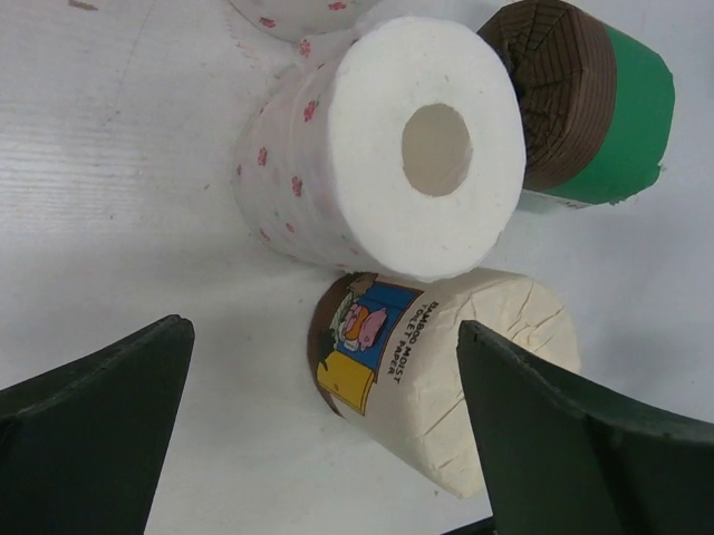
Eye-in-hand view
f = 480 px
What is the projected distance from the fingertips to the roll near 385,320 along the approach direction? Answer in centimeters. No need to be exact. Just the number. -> 6
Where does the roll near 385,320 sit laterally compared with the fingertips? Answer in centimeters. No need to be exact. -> right 3
